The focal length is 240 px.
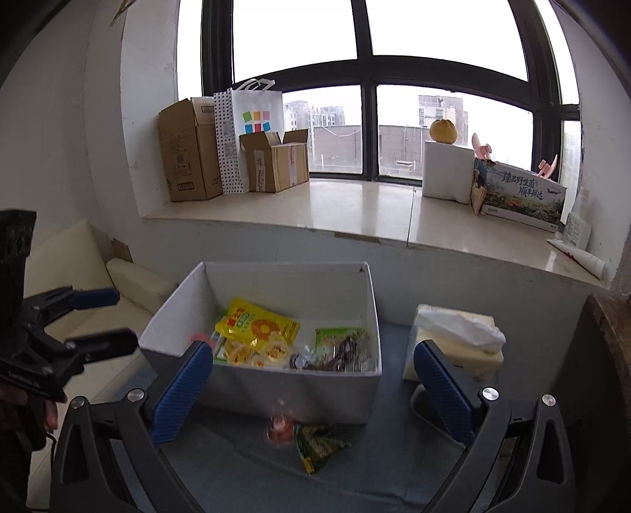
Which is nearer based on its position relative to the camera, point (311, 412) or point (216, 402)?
point (311, 412)

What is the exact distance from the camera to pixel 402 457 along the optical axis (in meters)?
0.213

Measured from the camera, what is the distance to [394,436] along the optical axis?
0.789 ft

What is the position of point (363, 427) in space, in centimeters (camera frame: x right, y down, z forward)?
(6.6, 19.6, 25.8)

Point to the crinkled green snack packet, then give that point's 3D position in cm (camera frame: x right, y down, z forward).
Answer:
[318, 444], at (0.8, 18.7, 21.7)

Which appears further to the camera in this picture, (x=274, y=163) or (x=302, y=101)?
(x=302, y=101)

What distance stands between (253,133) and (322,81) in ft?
1.300

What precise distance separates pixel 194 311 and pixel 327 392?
0.893 feet

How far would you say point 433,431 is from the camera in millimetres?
234

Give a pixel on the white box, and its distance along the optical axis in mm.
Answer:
(292,399), 230 mm

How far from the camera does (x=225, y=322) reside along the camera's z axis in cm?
38.1

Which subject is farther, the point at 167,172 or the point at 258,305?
the point at 167,172

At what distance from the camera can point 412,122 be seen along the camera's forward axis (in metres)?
0.733

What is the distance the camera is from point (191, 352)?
93mm

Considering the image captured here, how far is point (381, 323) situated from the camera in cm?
42.6

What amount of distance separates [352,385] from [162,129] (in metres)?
1.013

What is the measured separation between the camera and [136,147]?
0.638 metres

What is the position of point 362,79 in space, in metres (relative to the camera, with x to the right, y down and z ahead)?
(0.194, -0.730, 0.689)

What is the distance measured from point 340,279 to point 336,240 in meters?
0.111
